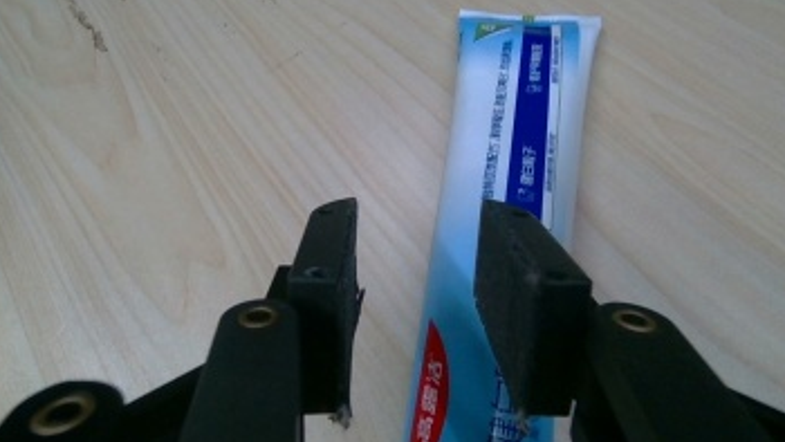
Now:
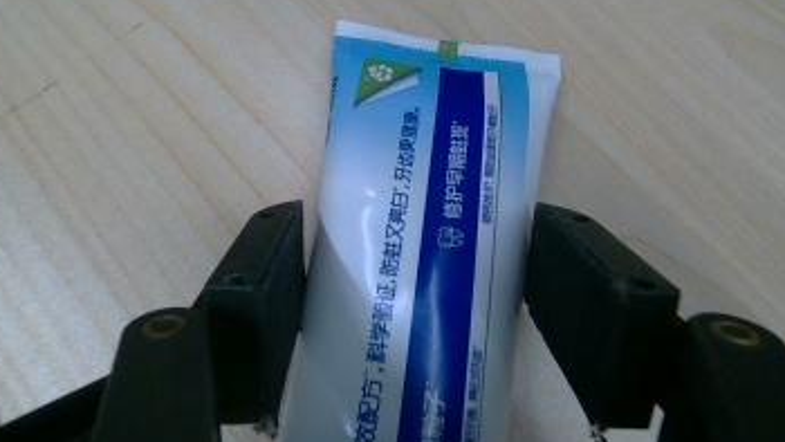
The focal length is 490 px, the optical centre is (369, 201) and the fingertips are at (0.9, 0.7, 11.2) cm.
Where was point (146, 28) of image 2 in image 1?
[349, 24]
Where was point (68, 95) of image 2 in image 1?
[308, 57]
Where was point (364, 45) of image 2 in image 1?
[477, 19]
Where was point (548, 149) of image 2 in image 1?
[595, 69]
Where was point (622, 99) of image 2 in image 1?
[647, 41]
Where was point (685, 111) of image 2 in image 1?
[693, 45]
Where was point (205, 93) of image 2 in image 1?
[383, 52]
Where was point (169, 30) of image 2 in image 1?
[362, 24]
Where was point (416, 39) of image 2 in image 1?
[508, 15]
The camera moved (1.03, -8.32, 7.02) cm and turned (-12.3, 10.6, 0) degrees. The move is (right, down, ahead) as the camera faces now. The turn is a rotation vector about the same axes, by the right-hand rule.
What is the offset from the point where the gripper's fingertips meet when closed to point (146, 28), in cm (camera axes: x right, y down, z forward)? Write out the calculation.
Same point in image 1: (349, 24)
Lens distortion: small
With the camera's turn undone = (349, 24) rotated by (12.3, -10.6, 0) degrees = (248, -114)
Shift in y = -114 - 28 = -142 px
Pixels from centre = -114 - 201 = -315 px
Depth = (focal length * move down - pixels from centre * move ahead) / shift = (490 * (-8.32) - (-315) * 7.02) / (-142) = (-4076.8 - (-2211.3)) / (-142) = -1865.5 / (-142) = 13.1 cm
Right of the camera = (x - centre x) * depth / focal length = (146 - 369) * 13.1 / 490 = -6.0 cm
Down from the camera = (y - centre y) * depth / focal length = (28 - 201) * 13.1 / 490 = -4.6 cm
Offset = (right, down, depth) - fingertips = (-6.0, -4.6, 13.1) - (0.9, 0.7, 11.2) = (-6.9, -5.3, 1.9) cm
Between the fingers? no
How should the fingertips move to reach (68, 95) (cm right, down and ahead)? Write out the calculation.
Same point in image 1: (308, 57)
Lens distortion: small
With the camera's turn undone = (308, 57) rotated by (12.3, -10.6, 0) degrees = (202, -77)
Shift in y = -77 - 95 = -172 px
Pixels from centre = -77 - 201 = -278 px
Depth = (focal length * move down - pixels from centre * move ahead) / shift = (490 * (-8.32) - (-278) * 7.02) / (-172) = (-4076.8 - (-1951.56)) / (-172) = -2125.24 / (-172) = 12.4 cm
Right of the camera = (x - centre x) * depth / focal length = (68 - 369) * 12.4 / 490 = -7.6 cm
Down from the camera = (y - centre y) * depth / focal length = (95 - 201) * 12.4 / 490 = -2.7 cm
Offset = (right, down, depth) - fingertips = (-7.6, -2.7, 12.4) - (0.9, 0.7, 11.2) = (-8.5, -3.4, 1.2) cm
Between the fingers? no
